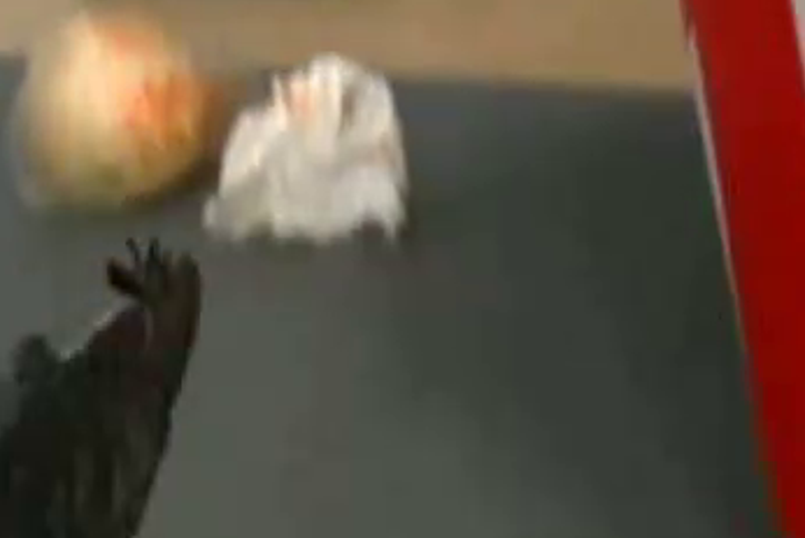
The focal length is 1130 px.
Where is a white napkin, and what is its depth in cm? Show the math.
Pixel: (312, 157)
Edge pixels: (226, 149), (401, 149)
Apparent span = 401 - 226 = 175 px
Actual span ≈ 7.4 cm
Distance from the camera = focal length × actual span / apparent span = 1130 × 7.4 / 175 = 47.8 cm
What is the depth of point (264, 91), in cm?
53.4
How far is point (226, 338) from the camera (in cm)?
43.0
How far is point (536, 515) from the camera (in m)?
0.336
